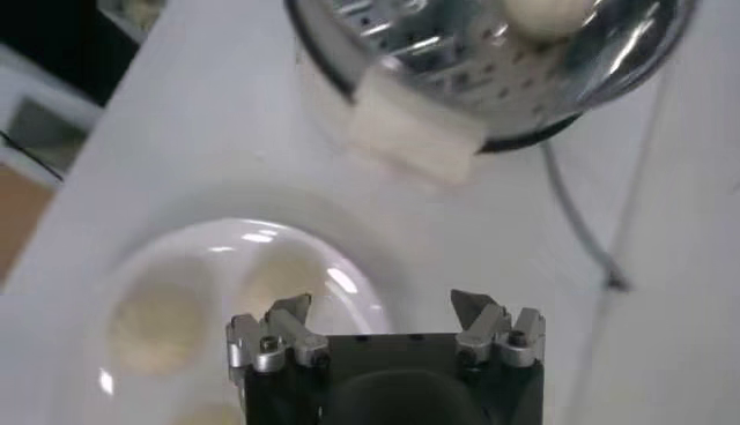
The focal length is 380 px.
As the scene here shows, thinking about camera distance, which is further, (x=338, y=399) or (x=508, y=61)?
(x=508, y=61)

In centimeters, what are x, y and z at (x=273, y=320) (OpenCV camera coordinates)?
(-4.6, 4.7, 17.6)

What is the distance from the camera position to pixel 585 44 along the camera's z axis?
0.301 metres

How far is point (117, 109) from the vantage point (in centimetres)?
39.2

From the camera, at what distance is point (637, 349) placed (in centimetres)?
45.7

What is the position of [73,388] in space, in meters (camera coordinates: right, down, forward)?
(-0.272, 0.154, 0.343)

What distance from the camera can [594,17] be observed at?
11.85 inches

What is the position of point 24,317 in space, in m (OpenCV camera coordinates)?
(-0.326, 0.092, 0.354)

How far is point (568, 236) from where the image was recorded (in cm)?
46.2

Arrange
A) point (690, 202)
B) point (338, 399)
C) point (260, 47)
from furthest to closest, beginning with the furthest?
point (690, 202)
point (260, 47)
point (338, 399)

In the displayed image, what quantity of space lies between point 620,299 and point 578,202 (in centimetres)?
12.8

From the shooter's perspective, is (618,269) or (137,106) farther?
(618,269)

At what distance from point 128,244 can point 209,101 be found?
170mm

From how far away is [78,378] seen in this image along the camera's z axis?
0.345 meters

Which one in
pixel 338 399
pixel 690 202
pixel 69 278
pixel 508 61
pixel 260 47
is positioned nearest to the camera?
pixel 338 399

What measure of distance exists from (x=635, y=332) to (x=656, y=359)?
0.042 metres

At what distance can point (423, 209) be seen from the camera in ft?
1.431

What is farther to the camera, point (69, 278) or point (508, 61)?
point (69, 278)

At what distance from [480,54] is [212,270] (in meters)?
0.314

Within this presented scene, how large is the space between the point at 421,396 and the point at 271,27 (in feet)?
1.427

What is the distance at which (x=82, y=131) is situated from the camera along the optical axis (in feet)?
3.069

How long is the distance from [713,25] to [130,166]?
78.1 cm

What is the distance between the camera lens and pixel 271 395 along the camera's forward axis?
0.135m
